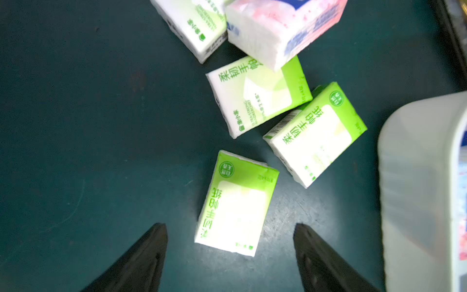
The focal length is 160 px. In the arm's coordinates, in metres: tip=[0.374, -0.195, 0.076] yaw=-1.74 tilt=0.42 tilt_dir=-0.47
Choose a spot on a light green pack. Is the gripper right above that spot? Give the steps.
Light green pack: at (244, 180)
Spot straight below the gripper: (225, 205)
Gap right in the image ≈ 0.015 m
Gap up in the image ≈ 0.019 m
Image right, in the arm's axes = (cos(yaw), sin(yaw)) = (cos(-1.74), sin(-1.74)) = (-0.168, -0.986)
Image up, in the arm's axes = (-sin(yaw), cos(yaw)) = (0.986, -0.168)
Move = gap right * image right + gap up * image up = 0.015 * (-0.168, -0.986) + 0.019 * (0.986, -0.168) = (0.016, -0.018) m
Target = tip + move = (0.374, -0.195) + (0.016, -0.018) = (0.390, -0.213) m
Distance to move = sqrt(0.016^2 + (-0.018)^2) = 0.024 m
Lined up (within 0.02 m)? 0.024 >= 0.02, so no
